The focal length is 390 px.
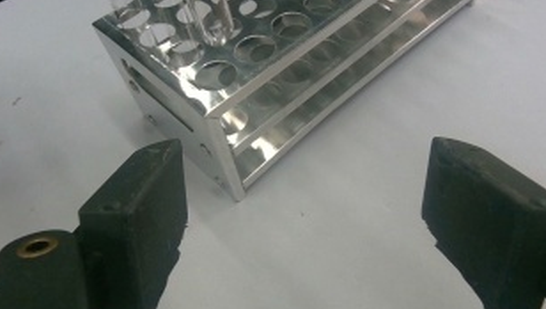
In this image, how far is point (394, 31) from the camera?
0.769 feet

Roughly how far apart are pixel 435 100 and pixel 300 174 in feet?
0.33

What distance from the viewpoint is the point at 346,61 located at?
0.22m

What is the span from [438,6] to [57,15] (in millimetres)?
325

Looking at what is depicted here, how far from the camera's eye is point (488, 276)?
7.8cm

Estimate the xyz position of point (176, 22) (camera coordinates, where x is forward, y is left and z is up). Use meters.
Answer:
(0.198, 0.049, 0.067)

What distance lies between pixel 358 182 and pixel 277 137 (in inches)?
2.05

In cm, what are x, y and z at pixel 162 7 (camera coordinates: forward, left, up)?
(19.9, 5.6, 7.4)

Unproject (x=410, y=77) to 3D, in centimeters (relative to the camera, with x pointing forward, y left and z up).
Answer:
(26.1, -9.3, 5.2)

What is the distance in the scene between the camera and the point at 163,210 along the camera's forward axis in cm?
8.8

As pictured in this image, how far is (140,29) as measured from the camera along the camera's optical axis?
0.655 feet

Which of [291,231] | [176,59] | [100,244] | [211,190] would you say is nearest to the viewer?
[100,244]

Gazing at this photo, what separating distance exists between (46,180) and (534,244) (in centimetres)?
25.7

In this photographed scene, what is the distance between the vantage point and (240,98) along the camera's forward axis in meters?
0.17

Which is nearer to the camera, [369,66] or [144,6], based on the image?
[144,6]

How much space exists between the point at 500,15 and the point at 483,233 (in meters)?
0.27

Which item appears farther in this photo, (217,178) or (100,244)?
(217,178)

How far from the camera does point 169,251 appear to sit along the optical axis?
0.295ft

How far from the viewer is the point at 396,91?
25.5cm

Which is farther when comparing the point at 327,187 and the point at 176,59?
the point at 327,187

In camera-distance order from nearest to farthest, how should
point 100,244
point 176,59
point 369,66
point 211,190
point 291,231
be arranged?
1. point 100,244
2. point 176,59
3. point 291,231
4. point 211,190
5. point 369,66

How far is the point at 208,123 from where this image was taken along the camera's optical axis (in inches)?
6.48
